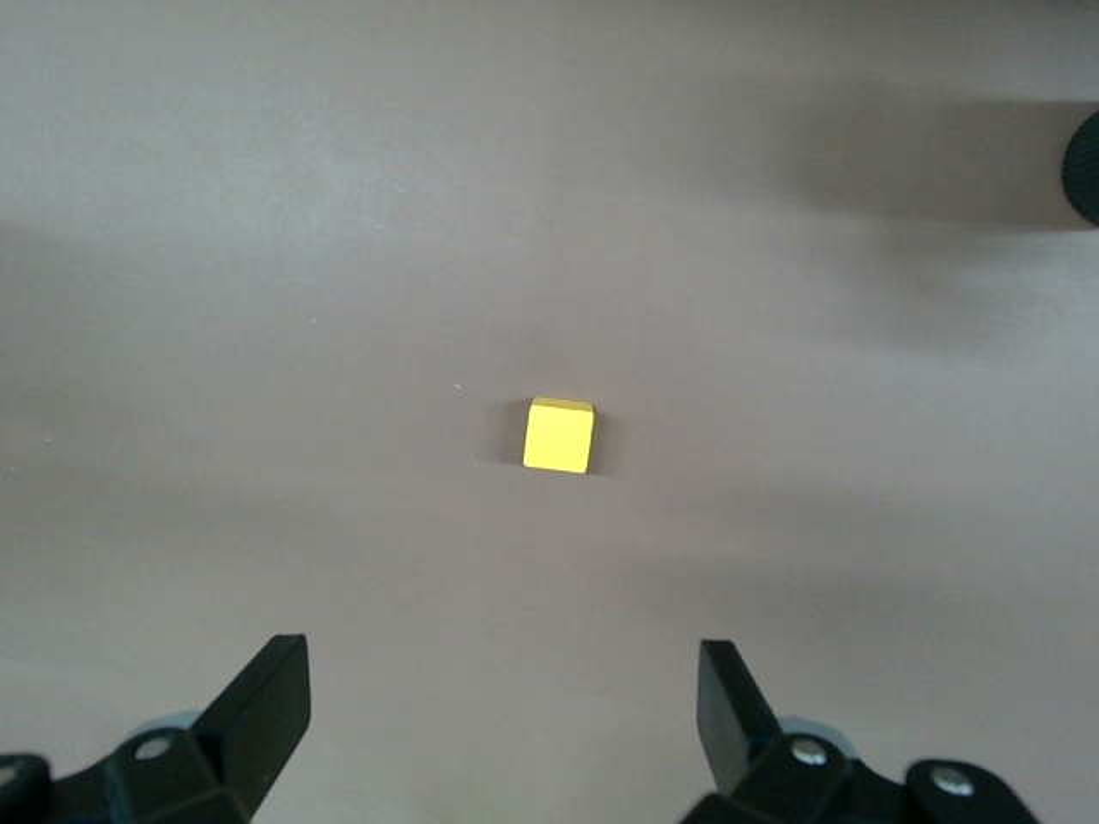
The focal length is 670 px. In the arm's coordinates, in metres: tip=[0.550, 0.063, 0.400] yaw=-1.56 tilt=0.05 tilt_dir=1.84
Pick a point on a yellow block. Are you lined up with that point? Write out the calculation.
Yellow block: at (558, 424)
Where the gripper would land: (556, 433)
Offset right in the image ≈ 0.002 m
Offset up in the image ≈ 0.007 m
Image right, in the arm's axes = (cos(yaw), sin(yaw)) = (cos(-1.56), sin(-1.56)) = (0.011, -1.000)
Image up, in the arm's axes = (-sin(yaw), cos(yaw)) = (1.000, 0.011)
Move = offset right * image right + offset up * image up = 0.002 * (0.011, -1.000) + 0.007 * (1.000, 0.011) = (0.007, -0.002) m
Target = tip + move = (0.550, 0.063) + (0.007, -0.002) = (0.557, 0.061) m
Length of the move = sqrt(0.007^2 + (-0.002)^2) = 0.007 m
Lined up (within 0.02 m)? 0.007 < 0.02, so yes
